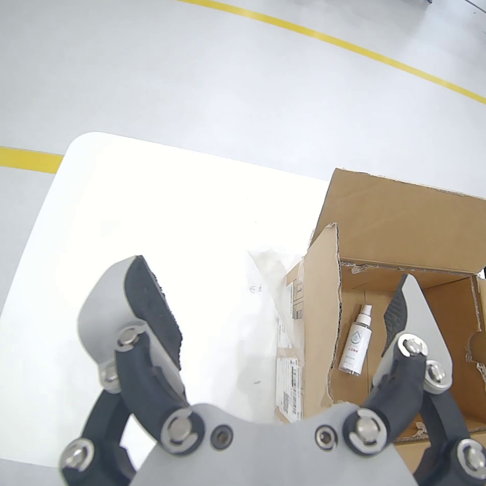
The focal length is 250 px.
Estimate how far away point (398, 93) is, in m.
1.741
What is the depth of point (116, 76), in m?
1.238
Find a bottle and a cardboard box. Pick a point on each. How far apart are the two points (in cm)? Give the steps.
Bottle: pixel (358, 341), depth ~ 45.6 cm
Cardboard box: pixel (378, 228), depth ~ 32.4 cm
Gap in the image plane ~ 19.2 cm
Depth gap = 45.6 - 32.4 = 13.2 cm
Total distance = sqrt(gap in the image plane**2 + depth gap**2) = sqrt(19.2**2 + 13.2**2) = 23.3 cm
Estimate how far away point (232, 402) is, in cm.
41.3
